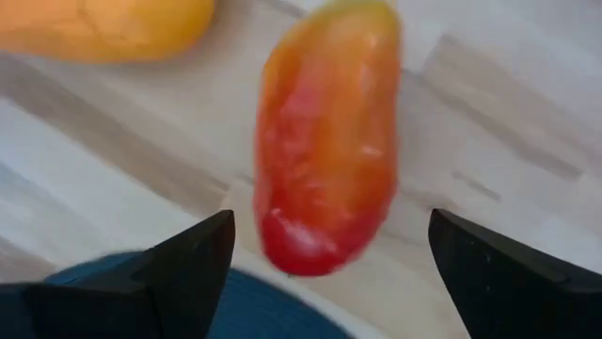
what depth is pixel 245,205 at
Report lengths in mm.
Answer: 183 millimeters
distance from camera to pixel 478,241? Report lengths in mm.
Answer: 80 millimeters
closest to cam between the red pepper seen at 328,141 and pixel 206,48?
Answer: The red pepper seen at 328,141
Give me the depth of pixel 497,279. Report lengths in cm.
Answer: 7.4 centimeters
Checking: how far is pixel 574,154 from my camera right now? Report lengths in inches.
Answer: 5.7 inches
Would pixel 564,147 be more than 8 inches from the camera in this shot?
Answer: No
